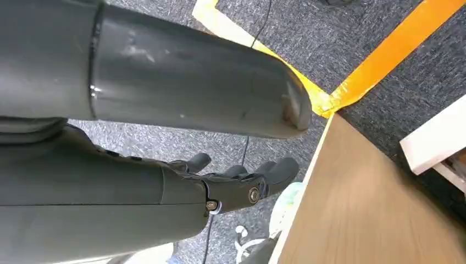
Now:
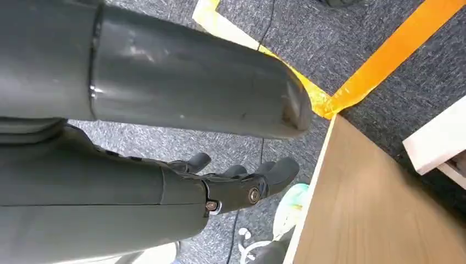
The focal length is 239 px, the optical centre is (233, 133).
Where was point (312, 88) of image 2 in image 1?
[311, 86]
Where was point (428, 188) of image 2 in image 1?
[424, 189]
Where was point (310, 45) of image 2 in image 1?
[309, 44]
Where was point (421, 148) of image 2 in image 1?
[418, 148]
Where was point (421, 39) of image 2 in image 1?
[420, 38]
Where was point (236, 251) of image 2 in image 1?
[233, 248]
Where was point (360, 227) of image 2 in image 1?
[352, 225]
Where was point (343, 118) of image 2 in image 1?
[341, 117]
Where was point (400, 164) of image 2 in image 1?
[397, 164]
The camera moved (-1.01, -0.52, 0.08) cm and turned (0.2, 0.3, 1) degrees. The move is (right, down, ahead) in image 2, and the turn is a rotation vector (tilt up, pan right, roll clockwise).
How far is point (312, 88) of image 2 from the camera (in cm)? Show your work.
Same point in image 1: (311, 86)
Lens distortion: small
Corrected for the turn = (311, 86) rotated by (-0.2, -0.3, -1) degrees = (309, 86)
Shift in x = 309 - 312 = -3 px, too small to triangulate
Estimated depth ≈ 62.8 cm
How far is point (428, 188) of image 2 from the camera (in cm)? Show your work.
Same point in image 1: (424, 189)
Lens distortion: small
Corrected for the turn = (424, 189) rotated by (-0.2, -0.3, -1) degrees = (423, 186)
Shift in x = 423 - 428 = -5 px, too small to triangulate
Estimated depth ≈ 58.2 cm
